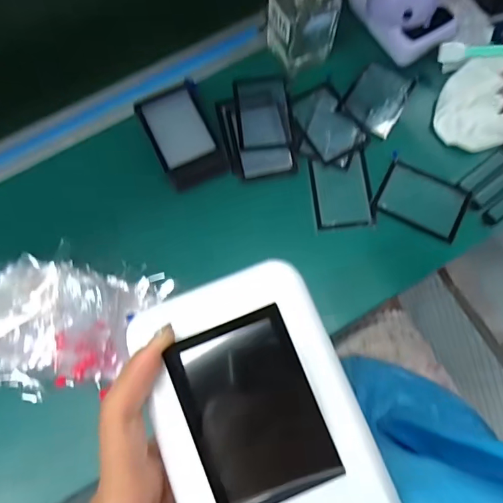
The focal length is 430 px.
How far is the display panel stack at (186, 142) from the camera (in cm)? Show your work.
Edges: (161, 92), (202, 181)
Physical size ≈ 9.6 cm
Size in pixels = √((202 − 161)² + (181 − 92)²) = 98 px
Distance from the camera = focal length × physical size ÷ size in pixels = 430 × 9.6 ÷ 98 = 42.1 cm
